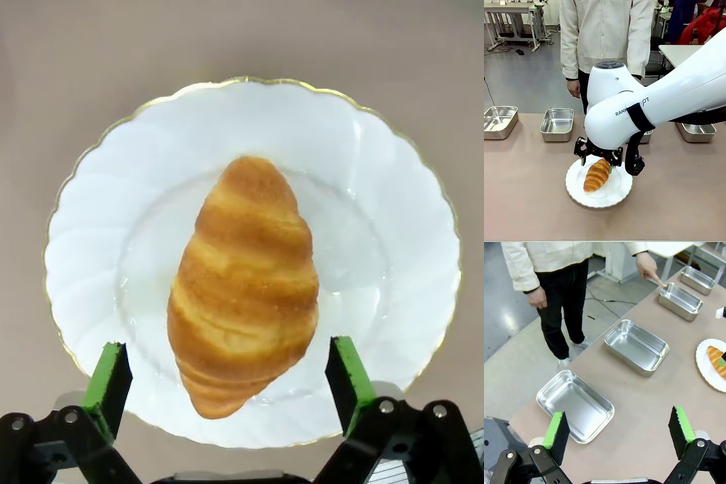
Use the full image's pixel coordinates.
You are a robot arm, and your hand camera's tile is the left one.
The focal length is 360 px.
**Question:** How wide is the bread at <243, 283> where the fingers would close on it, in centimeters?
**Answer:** roughly 6.3 centimeters

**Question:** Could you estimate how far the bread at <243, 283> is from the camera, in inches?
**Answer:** roughly 5.4 inches

